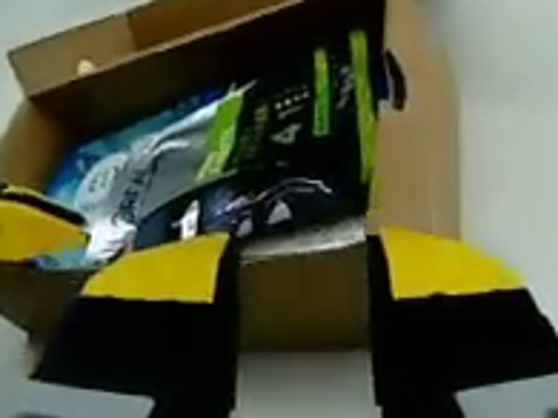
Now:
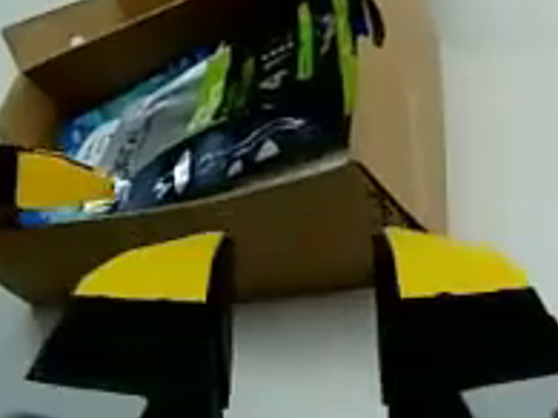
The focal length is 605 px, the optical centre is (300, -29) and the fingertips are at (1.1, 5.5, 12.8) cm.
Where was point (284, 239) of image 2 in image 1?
[294, 299]
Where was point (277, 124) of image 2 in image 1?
[290, 184]
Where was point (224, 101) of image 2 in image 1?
[235, 150]
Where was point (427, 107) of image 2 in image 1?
[445, 160]
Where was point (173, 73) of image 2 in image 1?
[183, 110]
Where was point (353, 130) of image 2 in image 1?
[370, 199]
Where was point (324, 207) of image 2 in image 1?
[337, 275]
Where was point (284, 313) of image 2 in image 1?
[292, 366]
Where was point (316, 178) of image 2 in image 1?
[330, 252]
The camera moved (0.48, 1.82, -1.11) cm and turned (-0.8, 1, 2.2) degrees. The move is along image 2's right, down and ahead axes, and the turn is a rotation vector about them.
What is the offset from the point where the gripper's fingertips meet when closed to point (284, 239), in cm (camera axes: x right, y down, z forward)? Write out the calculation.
Same point in image 1: (294, 299)
Lens distortion: too large to triangulate
Depth by eye ≈ 22.5 cm
Right of the camera ≈ -0.6 cm
Down from the camera ≈ 10.7 cm
From the fingertips = (right, down, depth) - fingertips = (-0.6, 10.7, 22.5) - (1.1, 5.5, 12.8) = (-1.7, 5.2, 9.7) cm
Is that point where the fingertips would close? no
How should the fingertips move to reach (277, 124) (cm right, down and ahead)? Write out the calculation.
Same point in image 1: (290, 184)
Lens distortion: too large to triangulate
Depth by eye ≈ 24.7 cm
Right of the camera ≈ -1.0 cm
Down from the camera ≈ 6.4 cm
From the fingertips = (right, down, depth) - fingertips = (-1.0, 6.4, 24.7) - (1.1, 5.5, 12.8) = (-2.1, 0.9, 11.9) cm
Is that point where the fingertips would close? no
